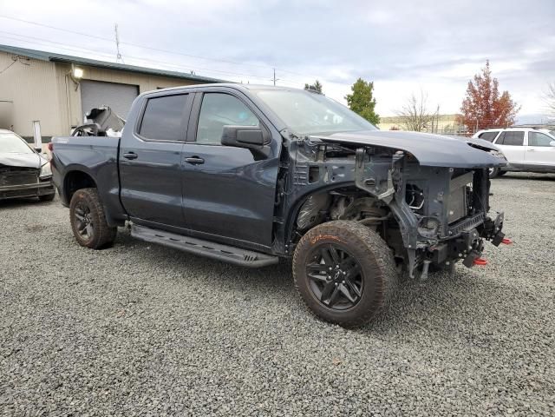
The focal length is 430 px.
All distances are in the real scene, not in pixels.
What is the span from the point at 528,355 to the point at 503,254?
8.15 ft

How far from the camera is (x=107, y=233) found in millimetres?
5203

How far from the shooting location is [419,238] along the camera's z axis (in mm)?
2943

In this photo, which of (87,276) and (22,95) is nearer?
(87,276)

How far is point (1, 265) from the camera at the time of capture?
189 inches

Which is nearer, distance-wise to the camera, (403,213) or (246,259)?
(403,213)

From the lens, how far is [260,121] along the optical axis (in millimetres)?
3551

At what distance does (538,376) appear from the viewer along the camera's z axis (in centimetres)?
260

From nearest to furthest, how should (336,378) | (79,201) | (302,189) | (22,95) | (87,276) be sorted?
(336,378), (302,189), (87,276), (79,201), (22,95)

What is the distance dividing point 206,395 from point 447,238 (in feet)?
6.24

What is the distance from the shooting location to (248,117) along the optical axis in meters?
3.72

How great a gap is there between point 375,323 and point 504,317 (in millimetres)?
1058

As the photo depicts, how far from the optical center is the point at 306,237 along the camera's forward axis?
10.9 ft

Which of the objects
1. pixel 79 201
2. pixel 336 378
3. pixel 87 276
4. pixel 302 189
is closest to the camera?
pixel 336 378

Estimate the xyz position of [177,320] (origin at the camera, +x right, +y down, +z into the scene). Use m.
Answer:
(-0.79, 0.88, 3.39)

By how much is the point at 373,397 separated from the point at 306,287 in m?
1.06

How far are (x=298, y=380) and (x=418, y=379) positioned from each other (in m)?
0.72

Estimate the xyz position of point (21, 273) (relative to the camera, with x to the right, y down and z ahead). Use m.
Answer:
(-2.70, 0.68, 4.52)

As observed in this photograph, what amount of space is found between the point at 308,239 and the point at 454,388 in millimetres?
1386

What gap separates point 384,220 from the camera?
131 inches

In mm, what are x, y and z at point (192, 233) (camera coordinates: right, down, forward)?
(-838, 245, 4250)

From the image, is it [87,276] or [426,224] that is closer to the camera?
[426,224]

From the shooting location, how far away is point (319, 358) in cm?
283
